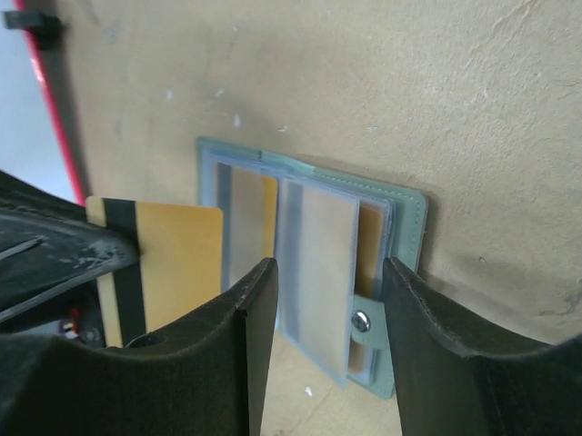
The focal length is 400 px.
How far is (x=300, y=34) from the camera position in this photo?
18.8 cm

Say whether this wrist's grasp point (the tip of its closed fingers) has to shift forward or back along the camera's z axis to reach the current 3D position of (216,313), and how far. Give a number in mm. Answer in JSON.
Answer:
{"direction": "back", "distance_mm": 56}

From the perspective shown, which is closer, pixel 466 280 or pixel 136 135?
pixel 466 280

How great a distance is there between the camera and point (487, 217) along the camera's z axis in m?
0.142

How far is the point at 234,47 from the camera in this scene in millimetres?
222

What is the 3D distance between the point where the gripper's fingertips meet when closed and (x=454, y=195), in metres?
0.056

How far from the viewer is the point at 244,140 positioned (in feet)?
0.756

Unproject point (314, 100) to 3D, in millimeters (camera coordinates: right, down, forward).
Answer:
(11, -56, 189)

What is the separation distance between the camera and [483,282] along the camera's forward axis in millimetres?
147

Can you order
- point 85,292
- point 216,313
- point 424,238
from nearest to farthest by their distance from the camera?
point 216,313
point 424,238
point 85,292

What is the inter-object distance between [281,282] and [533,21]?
16.1 cm

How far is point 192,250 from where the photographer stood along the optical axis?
0.582ft

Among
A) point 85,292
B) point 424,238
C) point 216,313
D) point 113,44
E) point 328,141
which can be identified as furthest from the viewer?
point 85,292

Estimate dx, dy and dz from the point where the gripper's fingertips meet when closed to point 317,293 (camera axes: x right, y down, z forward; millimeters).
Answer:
(-1, 20, 46)

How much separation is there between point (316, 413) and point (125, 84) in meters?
0.269

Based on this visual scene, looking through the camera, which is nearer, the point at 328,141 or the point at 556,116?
the point at 556,116

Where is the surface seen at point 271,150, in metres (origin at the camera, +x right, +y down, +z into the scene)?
(-0.010, -0.036, 0.217)

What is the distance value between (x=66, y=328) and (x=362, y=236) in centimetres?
42.7

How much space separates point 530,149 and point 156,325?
6.89 inches

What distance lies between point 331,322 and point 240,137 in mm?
116

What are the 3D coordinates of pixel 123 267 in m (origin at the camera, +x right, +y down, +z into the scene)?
(-0.070, 0.021, 0.175)

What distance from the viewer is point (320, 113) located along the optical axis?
0.188m

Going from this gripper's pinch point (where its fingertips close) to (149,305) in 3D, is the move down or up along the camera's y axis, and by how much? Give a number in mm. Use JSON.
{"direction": "down", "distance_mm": 22}

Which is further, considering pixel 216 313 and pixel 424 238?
pixel 424 238

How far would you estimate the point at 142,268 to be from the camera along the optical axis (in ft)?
0.587

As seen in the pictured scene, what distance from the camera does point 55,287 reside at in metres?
0.175

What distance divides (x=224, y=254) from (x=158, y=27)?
15.4 cm
